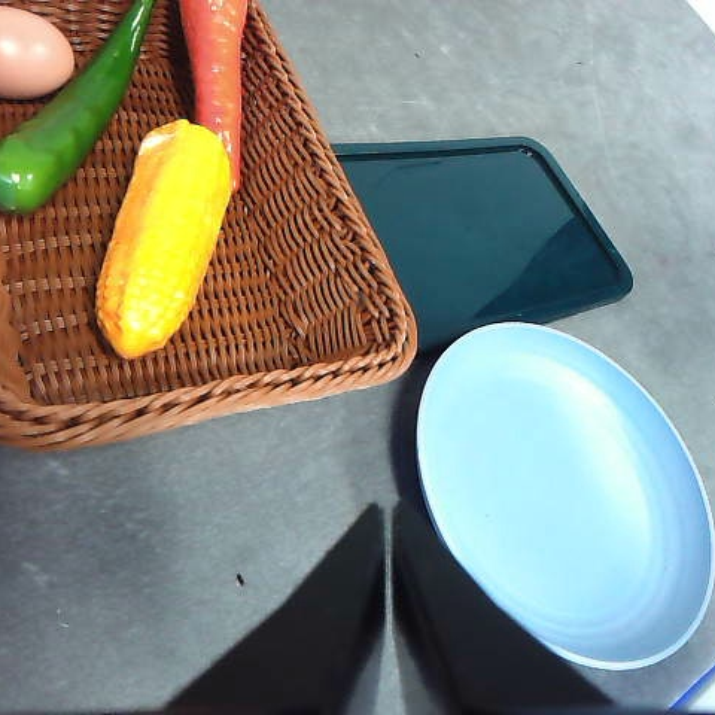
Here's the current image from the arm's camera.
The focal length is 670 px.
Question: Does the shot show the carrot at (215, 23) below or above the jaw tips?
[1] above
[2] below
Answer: 1

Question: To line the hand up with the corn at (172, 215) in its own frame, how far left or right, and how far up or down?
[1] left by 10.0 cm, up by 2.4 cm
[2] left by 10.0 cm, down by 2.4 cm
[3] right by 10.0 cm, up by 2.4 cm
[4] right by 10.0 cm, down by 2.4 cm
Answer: 1

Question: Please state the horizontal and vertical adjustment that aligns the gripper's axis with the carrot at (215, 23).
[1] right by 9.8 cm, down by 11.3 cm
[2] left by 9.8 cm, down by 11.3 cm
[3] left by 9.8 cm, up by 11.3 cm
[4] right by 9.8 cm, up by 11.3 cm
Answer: 3

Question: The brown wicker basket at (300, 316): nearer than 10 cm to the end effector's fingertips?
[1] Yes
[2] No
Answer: 2

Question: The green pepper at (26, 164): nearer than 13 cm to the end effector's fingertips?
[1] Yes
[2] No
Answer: 2

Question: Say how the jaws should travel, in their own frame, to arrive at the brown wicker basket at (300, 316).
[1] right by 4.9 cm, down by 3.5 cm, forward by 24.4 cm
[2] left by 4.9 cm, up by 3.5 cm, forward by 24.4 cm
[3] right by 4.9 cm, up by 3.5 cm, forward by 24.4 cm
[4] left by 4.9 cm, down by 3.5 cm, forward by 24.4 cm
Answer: 4

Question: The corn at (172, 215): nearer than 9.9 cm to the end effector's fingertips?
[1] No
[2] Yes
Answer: 1

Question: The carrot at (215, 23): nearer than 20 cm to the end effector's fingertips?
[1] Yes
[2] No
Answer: 2

